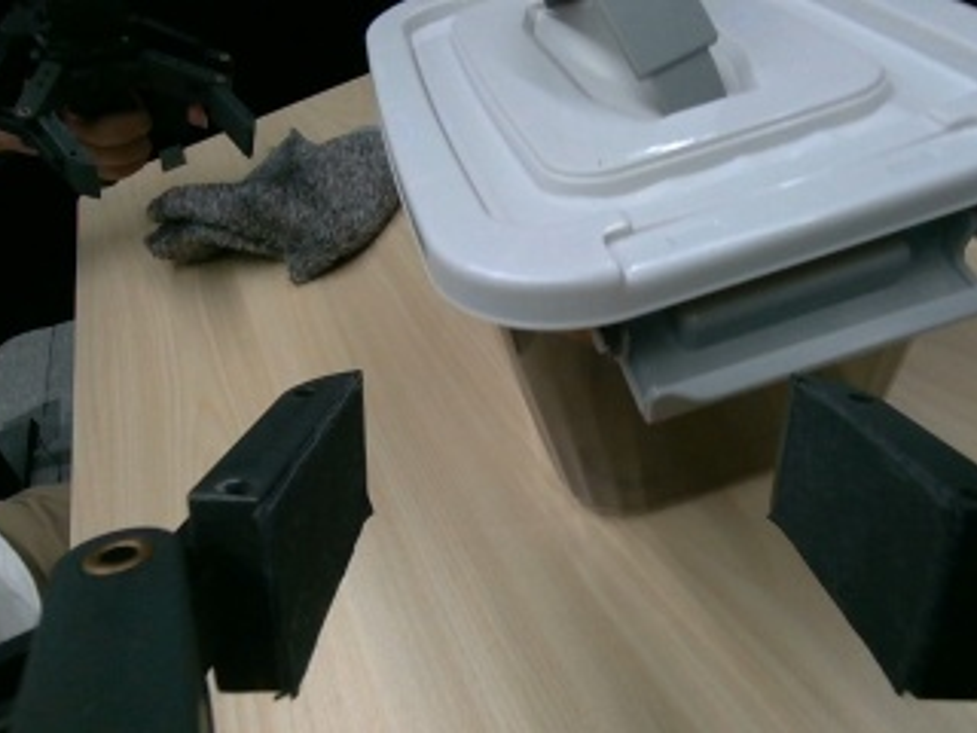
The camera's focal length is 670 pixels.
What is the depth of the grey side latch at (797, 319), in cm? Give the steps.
Actual size ≈ 8.7 cm
Edge pixels: (628, 376), (967, 263)
Size in pixels = √((967 − 628)² + (376 − 263)²) = 357 px
Depth = focal length × actual size / size in pixels = 670 × 8.7 / 357 = 16.3 cm
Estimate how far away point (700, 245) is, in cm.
14.2
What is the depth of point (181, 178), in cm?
55.8
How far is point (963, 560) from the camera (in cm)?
6.7
